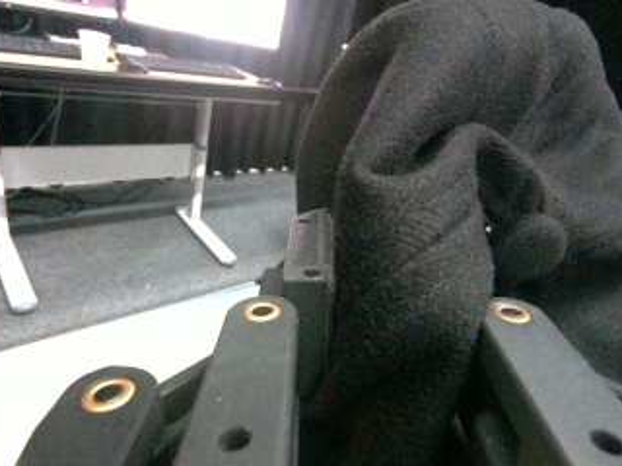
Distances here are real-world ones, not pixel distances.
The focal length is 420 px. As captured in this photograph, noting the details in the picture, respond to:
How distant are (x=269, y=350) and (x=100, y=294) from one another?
161.1cm

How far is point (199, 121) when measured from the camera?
1832 millimetres

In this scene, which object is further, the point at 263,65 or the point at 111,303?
the point at 263,65

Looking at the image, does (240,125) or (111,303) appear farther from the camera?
(240,125)

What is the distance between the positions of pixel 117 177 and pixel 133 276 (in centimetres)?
42.1

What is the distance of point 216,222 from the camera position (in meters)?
2.119

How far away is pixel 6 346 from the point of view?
1.217m

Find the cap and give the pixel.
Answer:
[455,233]

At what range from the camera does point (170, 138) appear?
2.126 meters

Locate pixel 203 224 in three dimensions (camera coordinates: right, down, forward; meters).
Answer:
(-0.507, -0.041, 2.006)

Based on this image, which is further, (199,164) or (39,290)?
(199,164)

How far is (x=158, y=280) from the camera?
1625 millimetres

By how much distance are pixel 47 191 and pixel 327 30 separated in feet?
5.401

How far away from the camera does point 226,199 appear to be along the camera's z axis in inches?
93.58

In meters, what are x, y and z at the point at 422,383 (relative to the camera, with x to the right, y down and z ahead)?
(0.019, 0.025, 0.069)

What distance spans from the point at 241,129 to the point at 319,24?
0.716 m

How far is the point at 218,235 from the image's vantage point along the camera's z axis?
2008mm

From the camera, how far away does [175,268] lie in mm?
1714
